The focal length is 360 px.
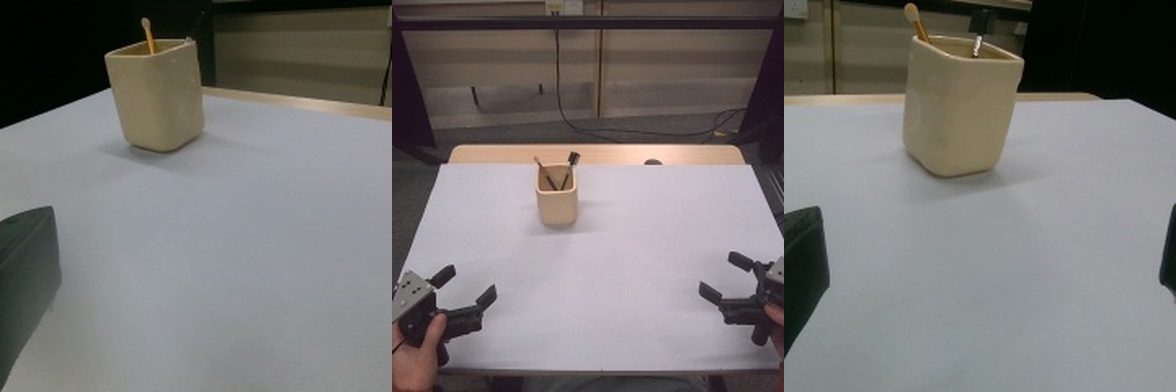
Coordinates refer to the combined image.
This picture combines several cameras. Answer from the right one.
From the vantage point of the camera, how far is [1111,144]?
492 mm

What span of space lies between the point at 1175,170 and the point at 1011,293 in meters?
0.33

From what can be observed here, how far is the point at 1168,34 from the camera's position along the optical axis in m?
1.21

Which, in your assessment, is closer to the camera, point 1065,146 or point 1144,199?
point 1144,199

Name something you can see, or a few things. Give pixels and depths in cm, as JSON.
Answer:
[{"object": "cup", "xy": [960, 105], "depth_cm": 28.7}]

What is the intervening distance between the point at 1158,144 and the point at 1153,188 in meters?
0.16

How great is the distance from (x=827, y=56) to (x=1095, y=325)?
1462 mm

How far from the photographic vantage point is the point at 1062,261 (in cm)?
26.5

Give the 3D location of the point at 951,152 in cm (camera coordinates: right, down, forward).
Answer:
(-2.6, -3.8, 31.1)

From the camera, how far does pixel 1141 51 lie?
1292 millimetres

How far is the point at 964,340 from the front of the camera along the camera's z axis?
19.3 cm

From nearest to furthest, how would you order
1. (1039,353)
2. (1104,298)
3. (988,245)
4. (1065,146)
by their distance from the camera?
(1039,353) → (1104,298) → (988,245) → (1065,146)

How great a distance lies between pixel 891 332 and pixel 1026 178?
0.720 ft

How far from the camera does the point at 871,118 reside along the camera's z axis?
41.6cm

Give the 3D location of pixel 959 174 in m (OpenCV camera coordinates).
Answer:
(-0.020, -0.021, 0.334)

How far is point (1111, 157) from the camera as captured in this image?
45.5 centimetres

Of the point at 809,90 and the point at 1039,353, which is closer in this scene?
the point at 1039,353

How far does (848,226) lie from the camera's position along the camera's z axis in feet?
0.82
